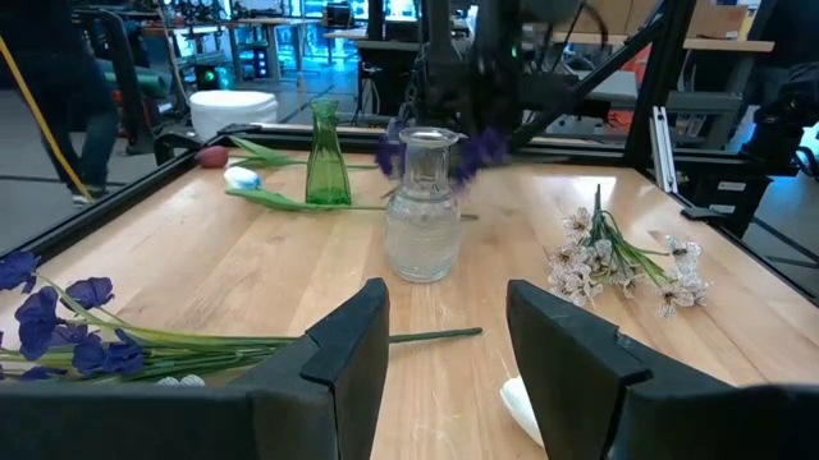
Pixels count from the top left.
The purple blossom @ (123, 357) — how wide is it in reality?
~2.1 cm
